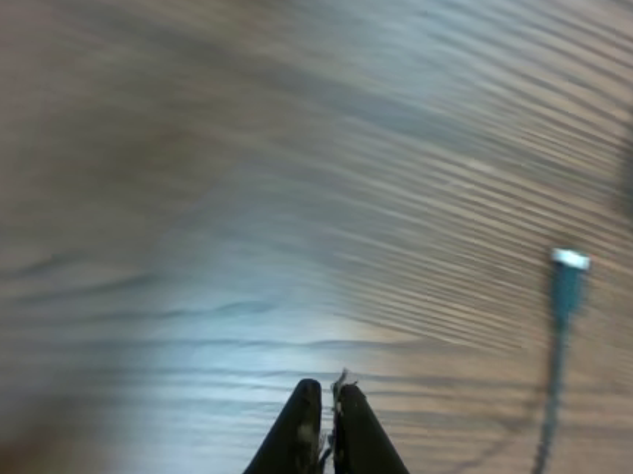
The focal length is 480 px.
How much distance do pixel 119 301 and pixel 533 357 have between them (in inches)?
7.30

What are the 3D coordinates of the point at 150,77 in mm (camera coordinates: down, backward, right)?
(-55, -164, -57)

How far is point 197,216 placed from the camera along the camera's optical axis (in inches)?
7.25

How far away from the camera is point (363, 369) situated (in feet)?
0.708

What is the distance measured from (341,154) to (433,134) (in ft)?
0.116

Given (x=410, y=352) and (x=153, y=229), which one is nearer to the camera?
(x=153, y=229)

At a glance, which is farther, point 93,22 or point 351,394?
point 93,22

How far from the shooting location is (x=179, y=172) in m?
0.177

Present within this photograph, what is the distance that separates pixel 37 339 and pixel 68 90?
0.104 meters

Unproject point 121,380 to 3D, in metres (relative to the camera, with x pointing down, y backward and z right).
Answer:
(0.063, -0.211, -0.085)

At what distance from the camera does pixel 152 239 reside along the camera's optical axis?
0.613 feet

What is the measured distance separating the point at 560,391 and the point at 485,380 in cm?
4.0

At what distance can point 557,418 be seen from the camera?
0.770 feet

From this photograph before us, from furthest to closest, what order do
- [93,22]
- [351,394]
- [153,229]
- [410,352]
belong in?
[410,352] > [153,229] > [93,22] > [351,394]

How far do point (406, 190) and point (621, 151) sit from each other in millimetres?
87

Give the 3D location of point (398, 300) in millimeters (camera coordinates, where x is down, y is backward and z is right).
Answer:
(27, -203, 35)

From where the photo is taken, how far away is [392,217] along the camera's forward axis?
189 millimetres

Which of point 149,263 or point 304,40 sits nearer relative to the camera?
point 304,40

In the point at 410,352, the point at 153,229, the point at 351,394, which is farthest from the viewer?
the point at 410,352

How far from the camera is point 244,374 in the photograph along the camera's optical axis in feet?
0.699

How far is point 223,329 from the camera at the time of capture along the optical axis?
0.669ft

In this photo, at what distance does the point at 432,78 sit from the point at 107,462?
22.4 centimetres

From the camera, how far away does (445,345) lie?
8.41 inches
